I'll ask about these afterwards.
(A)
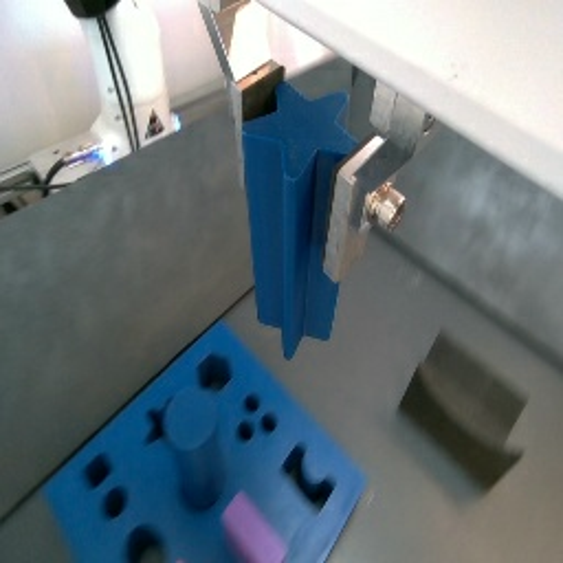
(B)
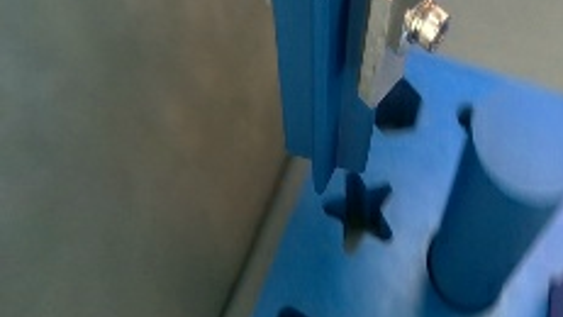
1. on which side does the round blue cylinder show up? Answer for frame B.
right
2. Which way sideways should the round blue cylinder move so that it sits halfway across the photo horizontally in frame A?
right
